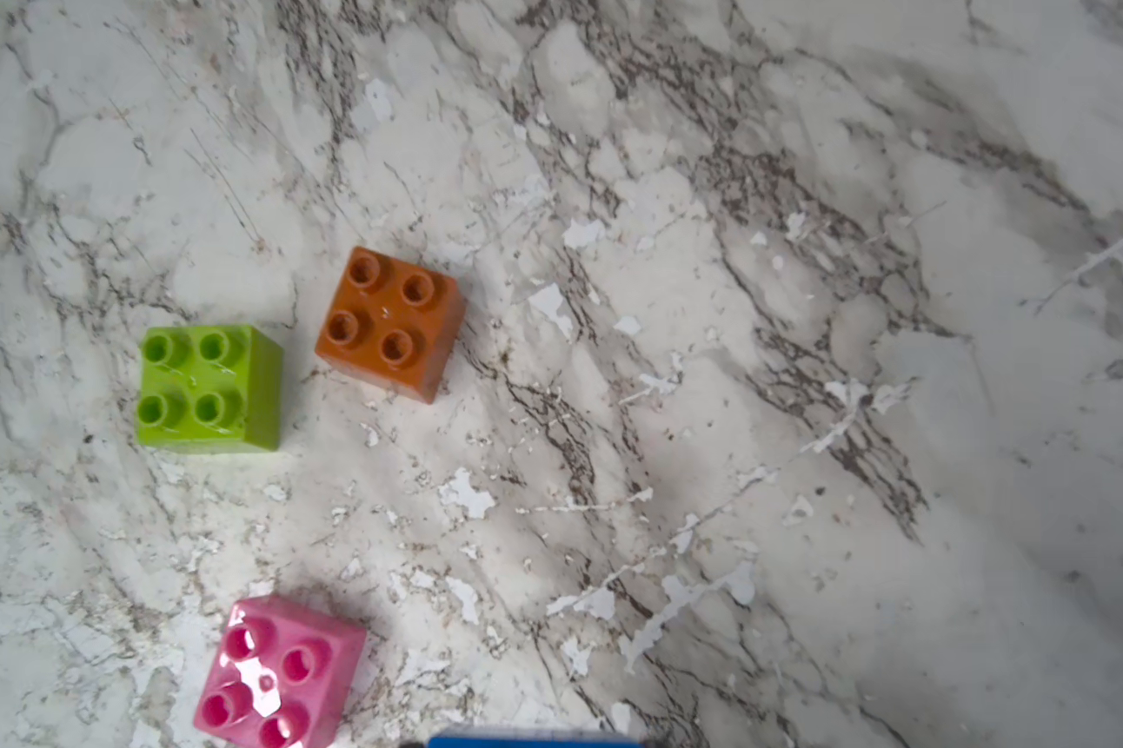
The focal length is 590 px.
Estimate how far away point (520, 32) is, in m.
0.19
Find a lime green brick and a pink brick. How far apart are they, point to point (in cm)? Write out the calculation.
Lime green brick: at (209, 406), depth: about 16.1 cm
Pink brick: at (272, 699), depth: about 15.0 cm
Difference across the image: about 7.5 cm
Depth difference = 16.1 - 15.0 = 1.1 cm
Distance = sqrt(difference across the image^2 + depth difference^2) = sqrt(7.5^2 + 1.1^2) = 7.6 cm
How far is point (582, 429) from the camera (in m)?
0.17
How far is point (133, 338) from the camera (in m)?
0.19
